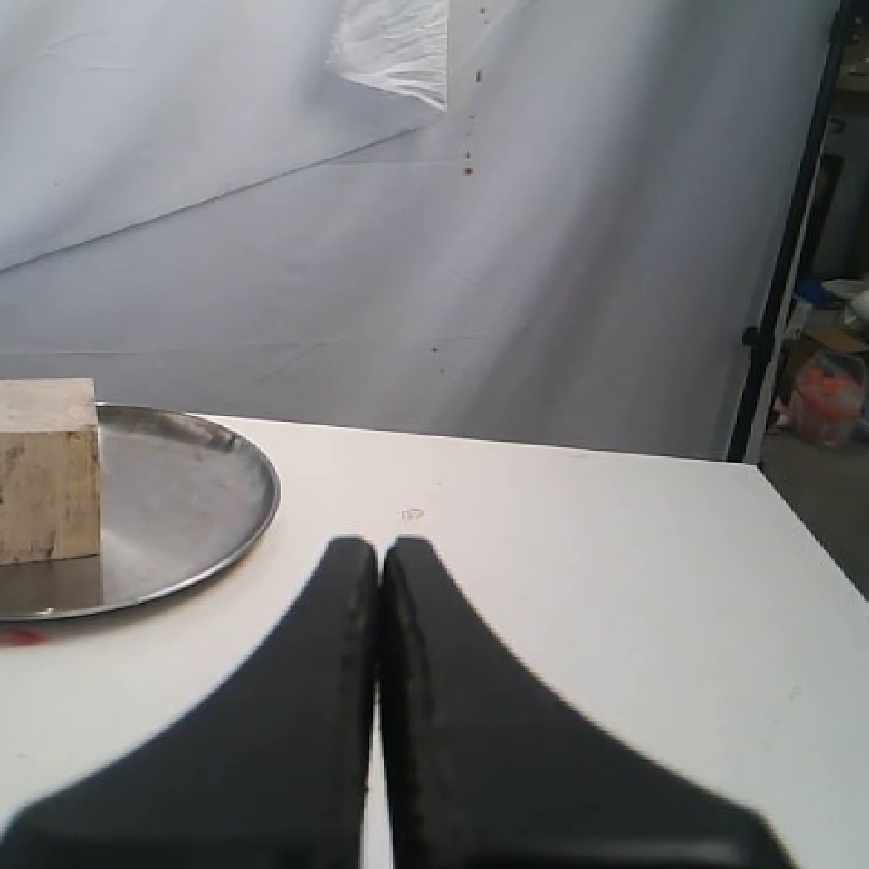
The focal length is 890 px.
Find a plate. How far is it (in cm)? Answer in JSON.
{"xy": [181, 498], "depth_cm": 57.8}
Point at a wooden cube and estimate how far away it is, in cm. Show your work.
Location: (19, 469)
Endpoints: (15, 380), (27, 563)
Span in the image = √((27 − 15)² + (563 − 380)²) = 183 px
Actual span ≈ 10.8 cm
Distance from the camera = focal length × actual span / span in the image = 890 × 10.8 / 183 = 52.5 cm
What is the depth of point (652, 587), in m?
0.535
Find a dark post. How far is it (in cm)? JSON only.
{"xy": [788, 236], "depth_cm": 120.1}
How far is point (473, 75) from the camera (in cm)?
113.5
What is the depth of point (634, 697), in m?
0.440
